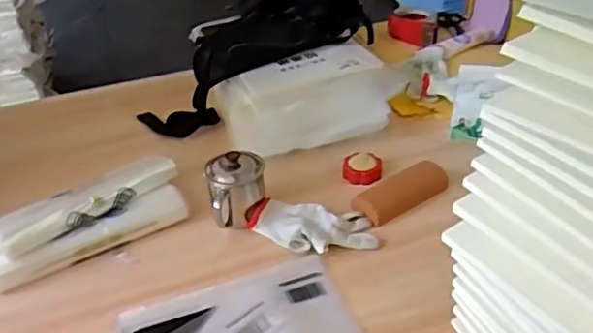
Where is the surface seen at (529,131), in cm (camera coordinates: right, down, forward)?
(20.3, -3.1, 52.1)

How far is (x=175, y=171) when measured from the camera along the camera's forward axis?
3.117 ft

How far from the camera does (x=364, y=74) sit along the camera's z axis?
105.1 cm

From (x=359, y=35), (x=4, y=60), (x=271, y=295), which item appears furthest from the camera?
(x=4, y=60)

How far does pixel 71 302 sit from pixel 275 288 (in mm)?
280

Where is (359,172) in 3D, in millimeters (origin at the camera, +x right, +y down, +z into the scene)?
(102, 10, 966)

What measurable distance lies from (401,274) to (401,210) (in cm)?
11.0

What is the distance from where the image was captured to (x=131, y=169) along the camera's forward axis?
951 millimetres

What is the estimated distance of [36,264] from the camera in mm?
827

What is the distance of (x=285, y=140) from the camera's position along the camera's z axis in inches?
40.85

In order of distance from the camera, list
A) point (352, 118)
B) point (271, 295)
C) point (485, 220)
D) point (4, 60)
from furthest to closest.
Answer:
point (4, 60) > point (352, 118) > point (271, 295) > point (485, 220)

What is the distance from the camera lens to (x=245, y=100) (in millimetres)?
1049

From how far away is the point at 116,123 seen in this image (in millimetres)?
1157

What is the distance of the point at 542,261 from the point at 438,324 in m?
0.229

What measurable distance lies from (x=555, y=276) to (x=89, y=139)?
2.775 feet

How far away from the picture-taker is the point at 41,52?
2495 mm

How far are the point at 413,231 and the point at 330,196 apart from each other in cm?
15.6

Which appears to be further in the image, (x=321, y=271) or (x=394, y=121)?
(x=394, y=121)

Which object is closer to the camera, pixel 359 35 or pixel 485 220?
pixel 485 220

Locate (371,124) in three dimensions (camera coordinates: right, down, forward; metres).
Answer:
(0.131, -0.073, 1.042)

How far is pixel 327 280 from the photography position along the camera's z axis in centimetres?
81.5

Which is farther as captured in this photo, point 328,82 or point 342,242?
point 328,82

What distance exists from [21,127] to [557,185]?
0.953 m
